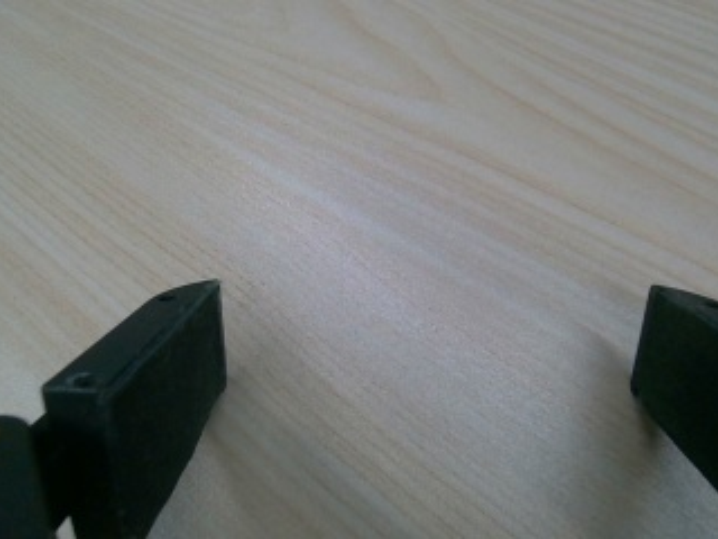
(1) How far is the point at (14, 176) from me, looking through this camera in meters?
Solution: 0.132m
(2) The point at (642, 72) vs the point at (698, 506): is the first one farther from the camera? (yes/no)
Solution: yes
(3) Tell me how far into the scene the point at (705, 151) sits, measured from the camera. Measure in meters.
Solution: 0.128m
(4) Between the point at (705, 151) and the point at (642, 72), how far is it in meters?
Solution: 0.032m
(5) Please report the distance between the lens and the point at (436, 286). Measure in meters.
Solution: 0.111m
